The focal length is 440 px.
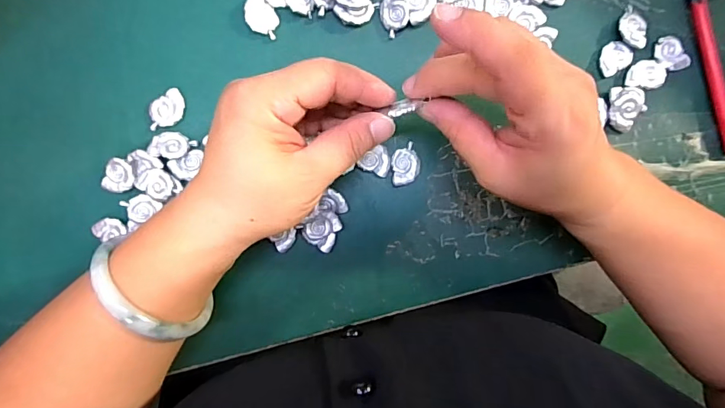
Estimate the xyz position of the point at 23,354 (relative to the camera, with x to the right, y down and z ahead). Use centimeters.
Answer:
(-17.0, 7.5, 22.2)

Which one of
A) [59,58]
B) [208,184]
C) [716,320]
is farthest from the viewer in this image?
[59,58]

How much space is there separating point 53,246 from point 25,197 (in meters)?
0.036

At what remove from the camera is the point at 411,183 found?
0.933 ft

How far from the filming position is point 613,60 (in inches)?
11.34

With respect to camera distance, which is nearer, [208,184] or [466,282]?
[208,184]

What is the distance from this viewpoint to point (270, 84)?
19.8cm

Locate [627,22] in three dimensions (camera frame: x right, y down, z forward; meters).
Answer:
(0.171, -0.117, 0.286)

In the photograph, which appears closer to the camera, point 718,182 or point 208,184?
point 208,184

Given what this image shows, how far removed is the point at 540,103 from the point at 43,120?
29.2 centimetres

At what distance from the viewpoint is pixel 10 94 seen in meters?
0.280

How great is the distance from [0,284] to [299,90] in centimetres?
24.0

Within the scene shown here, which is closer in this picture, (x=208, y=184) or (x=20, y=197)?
(x=208, y=184)

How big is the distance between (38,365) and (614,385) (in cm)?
27.1

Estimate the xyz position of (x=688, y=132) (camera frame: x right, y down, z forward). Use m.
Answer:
(0.217, -0.047, 0.295)

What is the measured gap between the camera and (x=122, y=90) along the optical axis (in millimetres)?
278

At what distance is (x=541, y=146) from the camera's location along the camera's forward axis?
19.7 centimetres

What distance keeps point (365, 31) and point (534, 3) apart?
0.357ft

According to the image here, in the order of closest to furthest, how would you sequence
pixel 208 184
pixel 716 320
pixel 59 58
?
pixel 208 184 → pixel 716 320 → pixel 59 58

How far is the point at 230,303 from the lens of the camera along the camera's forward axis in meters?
0.283

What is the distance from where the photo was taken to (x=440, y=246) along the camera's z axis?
0.292m

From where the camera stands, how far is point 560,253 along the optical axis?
295 mm

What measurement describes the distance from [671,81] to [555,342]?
7.71 inches
